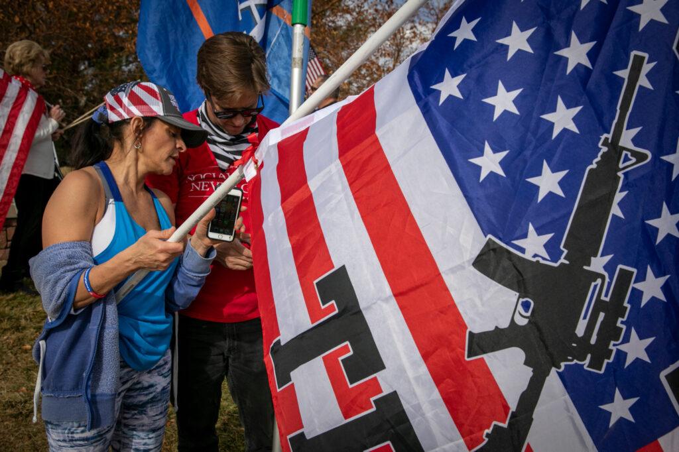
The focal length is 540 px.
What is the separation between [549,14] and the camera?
4.16 feet

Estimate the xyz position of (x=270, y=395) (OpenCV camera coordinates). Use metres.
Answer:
(-0.30, 0.74, 2.35)

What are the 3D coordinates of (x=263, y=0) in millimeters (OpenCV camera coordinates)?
(-415, -1229, 2924)

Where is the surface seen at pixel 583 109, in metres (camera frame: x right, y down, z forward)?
(0.55, -0.27, 1.21)

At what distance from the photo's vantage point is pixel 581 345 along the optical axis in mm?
1155

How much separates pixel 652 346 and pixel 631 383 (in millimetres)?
90

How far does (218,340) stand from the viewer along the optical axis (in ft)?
7.51

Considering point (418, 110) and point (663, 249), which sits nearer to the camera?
point (663, 249)

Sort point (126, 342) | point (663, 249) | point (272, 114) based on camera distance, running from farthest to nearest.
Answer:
point (272, 114), point (126, 342), point (663, 249)

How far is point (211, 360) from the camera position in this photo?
2.31 m

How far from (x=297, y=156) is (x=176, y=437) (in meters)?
2.55

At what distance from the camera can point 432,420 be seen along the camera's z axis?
4.20 feet

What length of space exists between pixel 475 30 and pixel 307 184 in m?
0.63

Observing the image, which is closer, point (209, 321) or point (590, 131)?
point (590, 131)

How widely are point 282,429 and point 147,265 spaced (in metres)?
0.68

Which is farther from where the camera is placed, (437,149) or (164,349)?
(164,349)

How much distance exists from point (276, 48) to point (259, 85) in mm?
1040

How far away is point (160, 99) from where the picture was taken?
194cm

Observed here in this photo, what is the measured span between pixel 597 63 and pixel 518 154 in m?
0.26

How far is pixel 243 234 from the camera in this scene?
2.15 metres

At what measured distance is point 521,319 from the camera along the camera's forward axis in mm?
1201

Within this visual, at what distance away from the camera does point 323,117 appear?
5.74 ft

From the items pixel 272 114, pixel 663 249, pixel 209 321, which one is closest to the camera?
pixel 663 249
